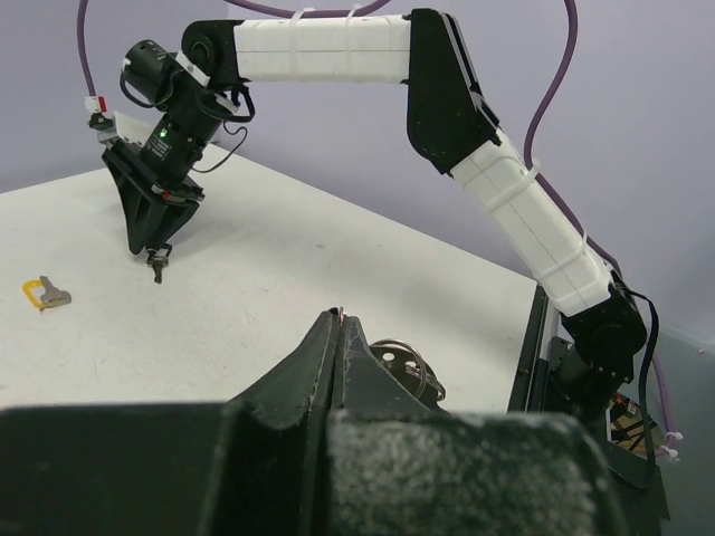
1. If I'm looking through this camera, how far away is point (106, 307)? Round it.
Approx. 0.46 meters
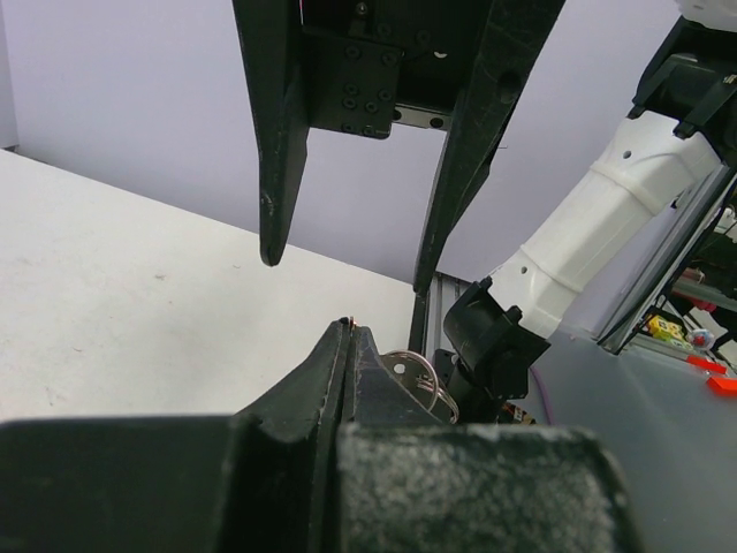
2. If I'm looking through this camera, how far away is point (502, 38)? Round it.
Approx. 0.14 meters
